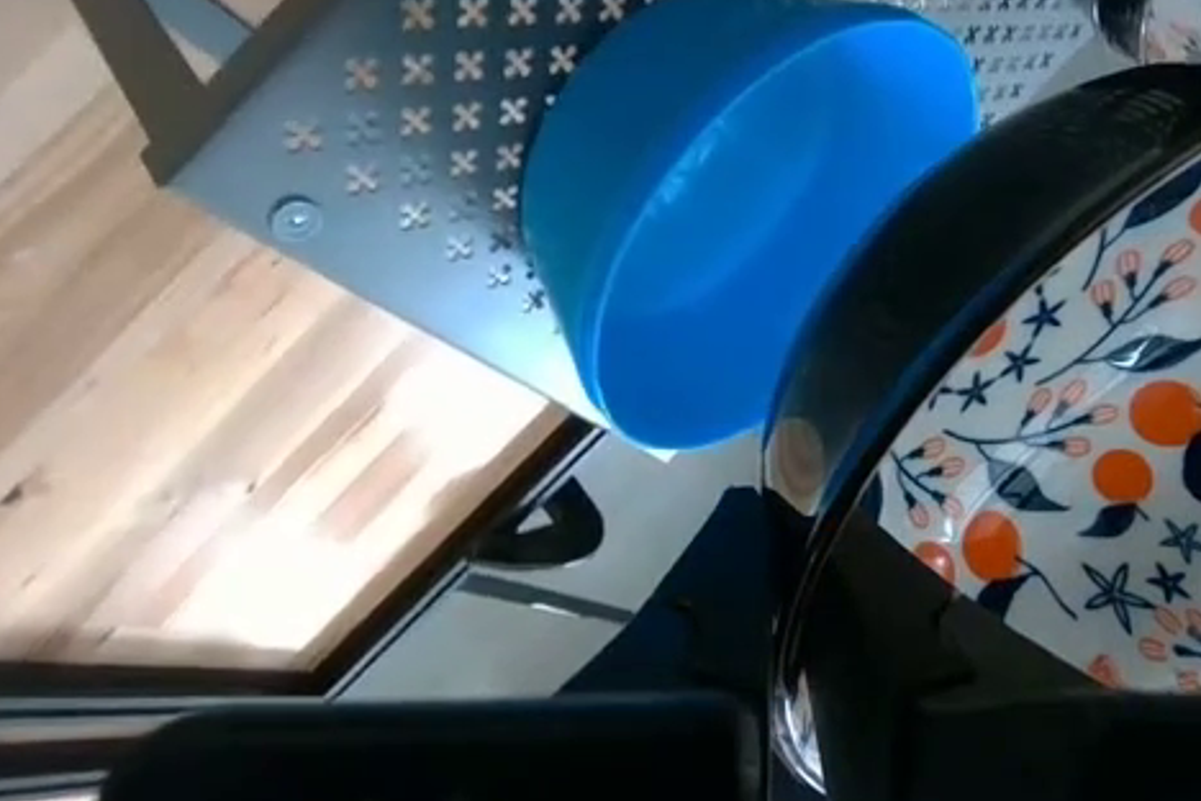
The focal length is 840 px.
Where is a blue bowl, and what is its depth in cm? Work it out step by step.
Pixel: (763, 65)
Endpoints: (578, 368), (848, 2)
Span in pixels = sqrt((848 - 578)**2 + (368 - 2)**2) = 455 px
True span ~ 9.5 cm
Distance from the camera = focal length * true span / span in pixels = 840 * 9.5 / 455 = 17.5 cm
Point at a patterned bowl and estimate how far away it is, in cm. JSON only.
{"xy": [1197, 404], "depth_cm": 15.4}
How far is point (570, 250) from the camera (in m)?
0.175
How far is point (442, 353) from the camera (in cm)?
41.7
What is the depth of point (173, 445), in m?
0.356
